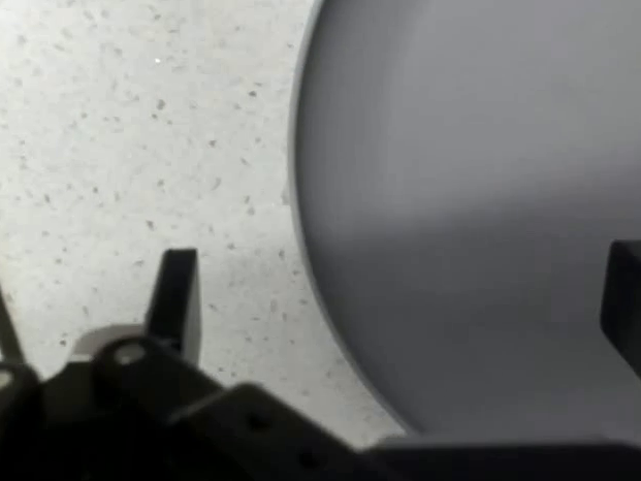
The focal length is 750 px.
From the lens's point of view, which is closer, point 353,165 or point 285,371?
point 353,165

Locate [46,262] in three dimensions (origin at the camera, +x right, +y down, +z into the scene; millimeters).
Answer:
(-96, 8, 259)

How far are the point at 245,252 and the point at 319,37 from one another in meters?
0.078

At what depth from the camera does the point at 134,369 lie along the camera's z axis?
109 mm

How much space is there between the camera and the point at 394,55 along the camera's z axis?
24.3 centimetres

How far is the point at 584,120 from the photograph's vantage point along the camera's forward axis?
253 mm

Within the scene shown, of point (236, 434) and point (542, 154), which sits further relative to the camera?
point (542, 154)

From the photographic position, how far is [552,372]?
0.898 feet

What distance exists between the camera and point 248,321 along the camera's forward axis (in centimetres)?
26.8

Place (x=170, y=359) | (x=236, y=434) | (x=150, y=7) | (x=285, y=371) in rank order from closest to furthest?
1. (x=236, y=434)
2. (x=170, y=359)
3. (x=150, y=7)
4. (x=285, y=371)

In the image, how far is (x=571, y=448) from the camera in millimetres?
97

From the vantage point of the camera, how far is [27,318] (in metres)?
0.264

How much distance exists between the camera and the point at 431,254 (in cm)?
26.1

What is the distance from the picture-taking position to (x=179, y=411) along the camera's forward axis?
0.097m

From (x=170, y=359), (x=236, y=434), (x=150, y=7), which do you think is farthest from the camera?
(x=150, y=7)

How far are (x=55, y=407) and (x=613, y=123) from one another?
0.682ft

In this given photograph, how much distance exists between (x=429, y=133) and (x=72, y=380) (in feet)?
0.543

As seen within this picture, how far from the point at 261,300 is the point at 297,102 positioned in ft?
0.242

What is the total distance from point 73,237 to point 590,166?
6.97 inches

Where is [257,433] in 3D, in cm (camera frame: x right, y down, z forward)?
(-0.8, 2.2, 9.0)

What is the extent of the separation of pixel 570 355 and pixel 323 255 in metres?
0.095

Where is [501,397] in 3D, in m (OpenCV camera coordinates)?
(0.062, 0.054, 0.273)

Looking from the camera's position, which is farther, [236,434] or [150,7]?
[150,7]
